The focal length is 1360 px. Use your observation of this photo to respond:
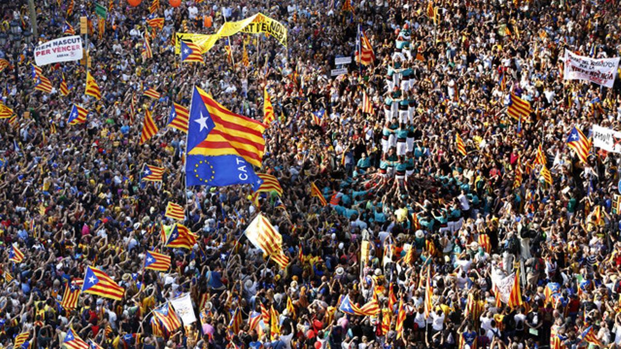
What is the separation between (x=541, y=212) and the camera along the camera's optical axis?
3209cm

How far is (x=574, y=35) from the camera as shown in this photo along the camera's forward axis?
136ft

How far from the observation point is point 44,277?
32.5 metres

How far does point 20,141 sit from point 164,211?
9.69 metres

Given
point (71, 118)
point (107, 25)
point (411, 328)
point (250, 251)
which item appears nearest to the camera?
point (411, 328)

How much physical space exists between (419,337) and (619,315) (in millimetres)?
3905

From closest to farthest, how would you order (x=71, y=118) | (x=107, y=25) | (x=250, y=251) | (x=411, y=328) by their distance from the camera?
(x=411, y=328)
(x=250, y=251)
(x=71, y=118)
(x=107, y=25)

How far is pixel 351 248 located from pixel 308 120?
388 inches

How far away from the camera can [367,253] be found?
3089 centimetres

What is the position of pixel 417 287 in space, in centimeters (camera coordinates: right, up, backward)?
(222, -235, -2839)

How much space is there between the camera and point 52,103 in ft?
154

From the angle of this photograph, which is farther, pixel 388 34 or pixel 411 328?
pixel 388 34

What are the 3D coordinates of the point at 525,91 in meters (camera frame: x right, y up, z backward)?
(6.22, 2.40, -39.56)

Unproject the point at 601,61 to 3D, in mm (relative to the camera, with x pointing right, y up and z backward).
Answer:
(7902, 3082, -37094)

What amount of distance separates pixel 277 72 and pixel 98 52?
8.24m

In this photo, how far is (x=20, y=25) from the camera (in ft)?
177

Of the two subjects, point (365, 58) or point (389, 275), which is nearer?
point (389, 275)

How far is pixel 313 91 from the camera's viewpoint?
146ft

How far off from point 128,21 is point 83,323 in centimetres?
2668

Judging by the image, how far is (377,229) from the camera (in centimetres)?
3328

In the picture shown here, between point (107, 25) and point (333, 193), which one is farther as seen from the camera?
point (107, 25)

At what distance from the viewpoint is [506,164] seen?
117 ft

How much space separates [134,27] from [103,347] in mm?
27400
